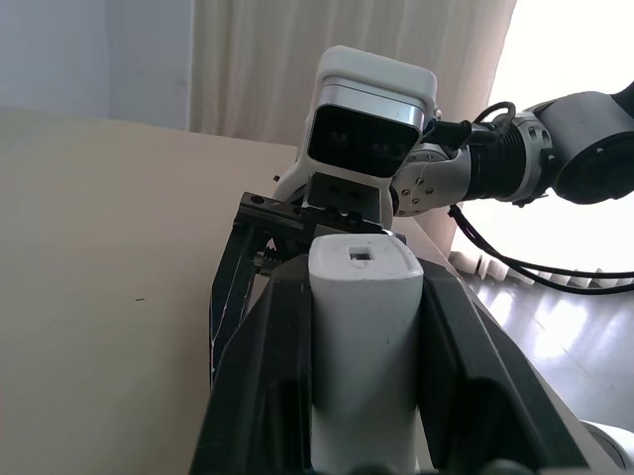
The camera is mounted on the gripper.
Operator: Is the surface at 308,191 or is the surface at 384,306 the farther one from the camera?
Robot: The surface at 308,191.
Operator: Say how far the surface at 294,221 is from the surface at 578,106.
Robot: Roughly 22.7 cm.
Operator: What's the camera's distance to the surface at 275,295?
Robot: Roughly 7.3 cm.
